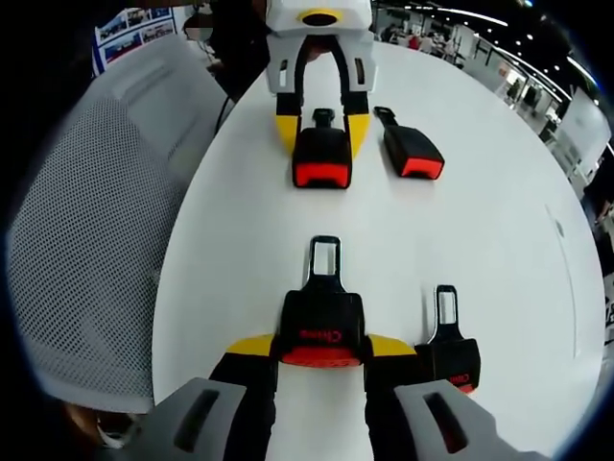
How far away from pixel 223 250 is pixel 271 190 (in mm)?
71

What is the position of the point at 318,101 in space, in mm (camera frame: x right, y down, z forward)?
(8, -219, 274)

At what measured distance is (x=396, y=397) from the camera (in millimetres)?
49

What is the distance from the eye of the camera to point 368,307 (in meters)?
0.139

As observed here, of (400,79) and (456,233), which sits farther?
(400,79)

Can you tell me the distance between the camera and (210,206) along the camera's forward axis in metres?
0.180

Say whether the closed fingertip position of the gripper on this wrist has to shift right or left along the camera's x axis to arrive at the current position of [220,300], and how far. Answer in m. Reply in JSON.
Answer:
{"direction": "left", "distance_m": 0.076}

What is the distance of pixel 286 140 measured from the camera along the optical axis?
0.184 metres

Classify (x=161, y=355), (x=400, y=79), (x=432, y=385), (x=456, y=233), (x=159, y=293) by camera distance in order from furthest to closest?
(x=400, y=79)
(x=456, y=233)
(x=159, y=293)
(x=161, y=355)
(x=432, y=385)

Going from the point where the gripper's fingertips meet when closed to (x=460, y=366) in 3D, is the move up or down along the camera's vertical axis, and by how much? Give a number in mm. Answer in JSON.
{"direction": "down", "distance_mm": 21}

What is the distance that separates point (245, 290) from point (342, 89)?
0.197 metres

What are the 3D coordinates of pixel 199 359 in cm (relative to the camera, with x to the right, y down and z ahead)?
(-8.8, 9.4, 11.9)

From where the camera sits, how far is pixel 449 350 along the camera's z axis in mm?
97

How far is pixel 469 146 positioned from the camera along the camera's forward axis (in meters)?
0.239

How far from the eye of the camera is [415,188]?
18.9cm

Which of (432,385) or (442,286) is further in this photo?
(442,286)

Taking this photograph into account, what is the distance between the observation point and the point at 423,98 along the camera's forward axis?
0.313 metres

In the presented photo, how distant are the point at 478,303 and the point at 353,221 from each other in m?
0.143

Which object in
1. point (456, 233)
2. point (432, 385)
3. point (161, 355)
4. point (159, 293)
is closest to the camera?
point (432, 385)

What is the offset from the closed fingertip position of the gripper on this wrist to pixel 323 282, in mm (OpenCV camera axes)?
(3, -32, 7)

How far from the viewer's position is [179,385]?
0.106 m

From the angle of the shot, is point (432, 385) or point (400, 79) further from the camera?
point (400, 79)

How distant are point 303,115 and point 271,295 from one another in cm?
24.1

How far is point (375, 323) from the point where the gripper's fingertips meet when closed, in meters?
0.042

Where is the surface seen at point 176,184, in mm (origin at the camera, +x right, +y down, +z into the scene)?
(-171, -66, 207)

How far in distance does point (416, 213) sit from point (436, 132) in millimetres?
188

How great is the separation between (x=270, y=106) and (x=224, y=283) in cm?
27.5
